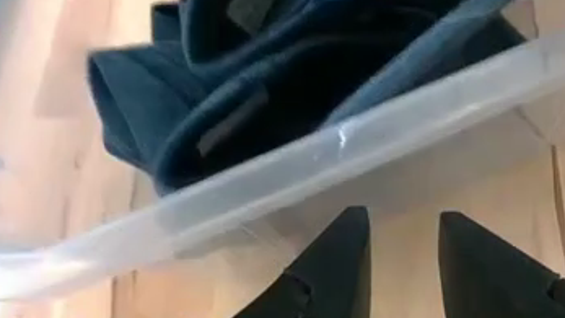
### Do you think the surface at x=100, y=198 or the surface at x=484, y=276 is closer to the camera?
Pretty sure it's the surface at x=484, y=276.

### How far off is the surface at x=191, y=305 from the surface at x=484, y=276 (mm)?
Best guess: 227 millimeters.

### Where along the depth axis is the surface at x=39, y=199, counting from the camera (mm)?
Depth: 327 millimeters.

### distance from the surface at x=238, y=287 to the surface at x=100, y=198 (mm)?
approx 100 millimeters

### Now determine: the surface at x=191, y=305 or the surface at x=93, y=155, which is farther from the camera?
The surface at x=93, y=155 is further away.

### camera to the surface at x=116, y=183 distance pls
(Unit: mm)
Estimated at 318 millimeters.

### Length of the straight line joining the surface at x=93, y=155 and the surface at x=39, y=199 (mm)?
38 millimeters or so.

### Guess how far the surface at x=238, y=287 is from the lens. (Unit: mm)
277 millimeters or so.

